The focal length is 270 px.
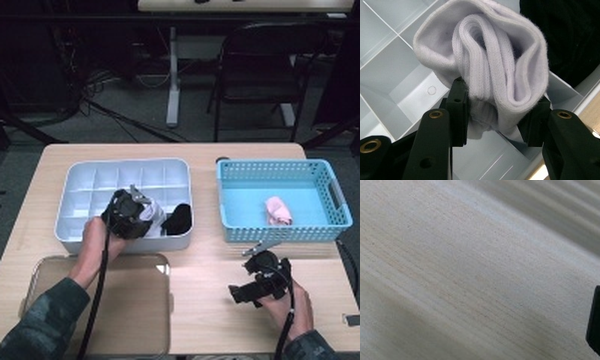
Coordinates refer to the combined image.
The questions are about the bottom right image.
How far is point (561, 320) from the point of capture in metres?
0.122

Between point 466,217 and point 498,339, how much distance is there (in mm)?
59

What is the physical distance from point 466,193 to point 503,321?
0.064 metres

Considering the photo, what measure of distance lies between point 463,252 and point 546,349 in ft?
0.184

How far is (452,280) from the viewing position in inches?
4.76

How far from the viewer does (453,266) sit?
0.402ft

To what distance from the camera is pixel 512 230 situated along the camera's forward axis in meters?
0.130

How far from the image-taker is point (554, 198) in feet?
0.446

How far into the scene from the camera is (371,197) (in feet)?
0.413

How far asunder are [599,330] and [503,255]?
52 mm

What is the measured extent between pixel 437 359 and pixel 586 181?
4.36 inches

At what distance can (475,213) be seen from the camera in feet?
0.425

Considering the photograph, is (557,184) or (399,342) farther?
(557,184)

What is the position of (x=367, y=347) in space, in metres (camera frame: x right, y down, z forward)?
(-0.049, 0.034, 0.110)

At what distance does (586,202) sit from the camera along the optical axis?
137 millimetres

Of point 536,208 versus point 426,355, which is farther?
point 536,208

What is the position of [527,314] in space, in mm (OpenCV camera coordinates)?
(20, 20, 121)

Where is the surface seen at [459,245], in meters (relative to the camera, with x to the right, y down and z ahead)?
(-0.010, -0.011, 0.125)

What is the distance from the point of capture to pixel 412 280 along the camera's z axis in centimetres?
11.9

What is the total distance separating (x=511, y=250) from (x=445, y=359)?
0.058m
